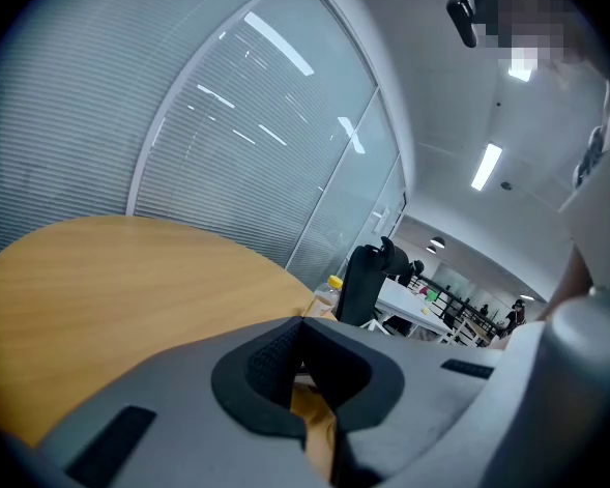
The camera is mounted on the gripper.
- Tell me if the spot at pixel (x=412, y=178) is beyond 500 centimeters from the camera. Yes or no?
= no
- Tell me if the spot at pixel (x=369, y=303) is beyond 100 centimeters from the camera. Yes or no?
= no
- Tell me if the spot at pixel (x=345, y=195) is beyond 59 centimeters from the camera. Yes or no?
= yes
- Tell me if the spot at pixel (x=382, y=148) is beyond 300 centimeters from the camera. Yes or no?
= no
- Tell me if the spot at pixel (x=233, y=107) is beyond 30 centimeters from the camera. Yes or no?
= yes
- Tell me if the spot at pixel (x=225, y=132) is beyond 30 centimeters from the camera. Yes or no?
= yes
